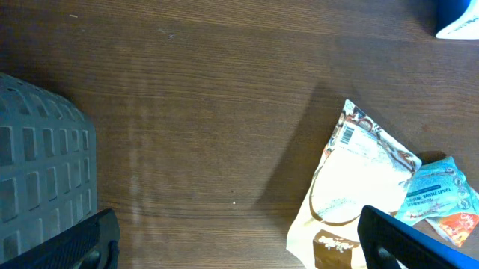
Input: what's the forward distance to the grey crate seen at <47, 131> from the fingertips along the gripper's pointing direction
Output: Roughly 4.8 inches.
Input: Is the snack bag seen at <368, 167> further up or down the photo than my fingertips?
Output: Up.
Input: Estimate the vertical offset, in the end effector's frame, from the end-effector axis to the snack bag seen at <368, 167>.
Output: Down: 4.1 inches.
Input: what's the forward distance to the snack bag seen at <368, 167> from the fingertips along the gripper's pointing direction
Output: Roughly 7.7 inches.
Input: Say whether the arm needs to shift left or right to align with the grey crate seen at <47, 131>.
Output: Left.
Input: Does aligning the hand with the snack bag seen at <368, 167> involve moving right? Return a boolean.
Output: True
